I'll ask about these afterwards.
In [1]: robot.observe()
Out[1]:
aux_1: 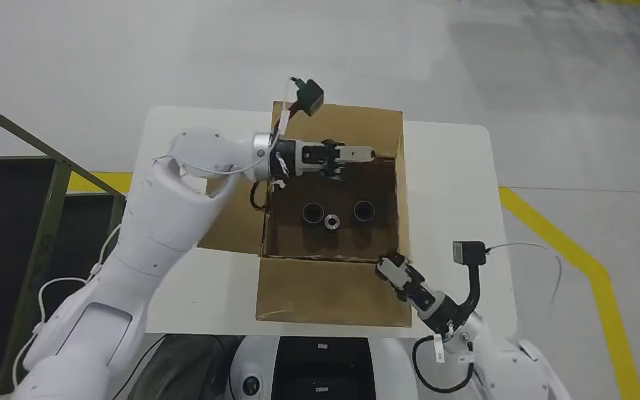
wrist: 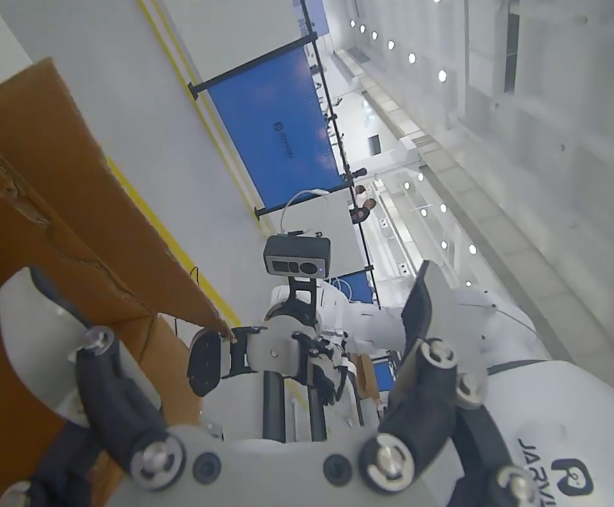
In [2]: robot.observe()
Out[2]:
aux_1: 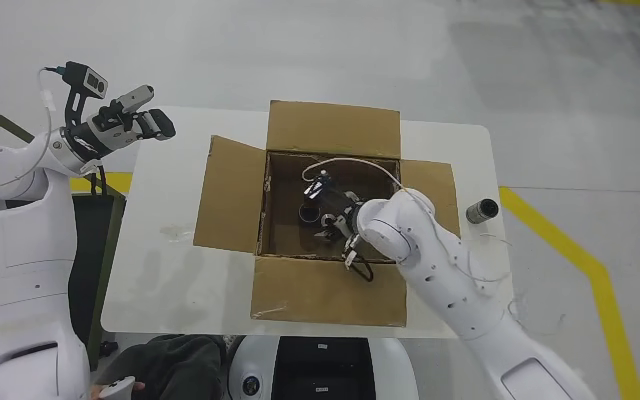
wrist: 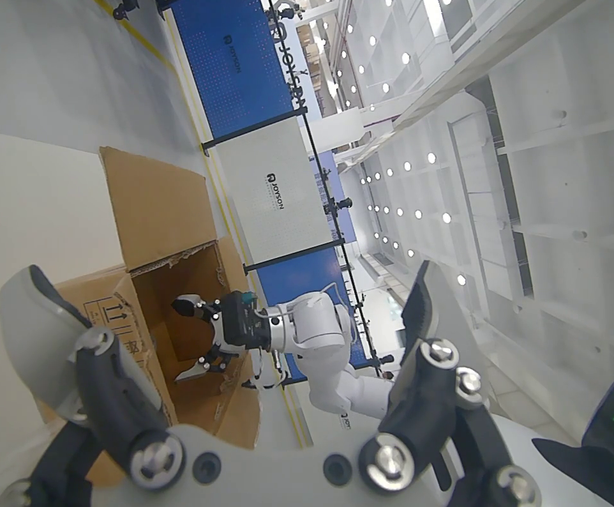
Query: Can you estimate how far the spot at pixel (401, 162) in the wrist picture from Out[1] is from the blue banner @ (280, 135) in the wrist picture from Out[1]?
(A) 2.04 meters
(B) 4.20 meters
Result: B
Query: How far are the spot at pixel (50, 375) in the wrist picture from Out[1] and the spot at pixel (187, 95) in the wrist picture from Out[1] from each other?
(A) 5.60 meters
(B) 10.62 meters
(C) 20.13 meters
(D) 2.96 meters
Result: D
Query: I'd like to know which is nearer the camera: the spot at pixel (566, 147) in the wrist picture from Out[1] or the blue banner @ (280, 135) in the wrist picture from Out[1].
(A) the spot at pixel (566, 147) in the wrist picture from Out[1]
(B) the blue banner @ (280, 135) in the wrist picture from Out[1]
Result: B
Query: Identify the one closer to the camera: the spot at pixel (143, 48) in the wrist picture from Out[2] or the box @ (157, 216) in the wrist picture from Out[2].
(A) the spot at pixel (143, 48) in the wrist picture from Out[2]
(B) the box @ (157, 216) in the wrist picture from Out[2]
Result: B
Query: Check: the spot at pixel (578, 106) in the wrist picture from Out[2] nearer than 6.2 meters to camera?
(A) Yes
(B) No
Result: A
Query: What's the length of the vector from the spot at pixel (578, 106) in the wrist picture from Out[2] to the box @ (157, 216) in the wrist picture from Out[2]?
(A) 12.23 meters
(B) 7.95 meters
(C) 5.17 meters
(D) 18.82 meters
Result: C
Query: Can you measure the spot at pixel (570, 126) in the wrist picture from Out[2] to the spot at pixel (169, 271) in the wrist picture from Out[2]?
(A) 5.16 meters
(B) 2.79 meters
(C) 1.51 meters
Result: A
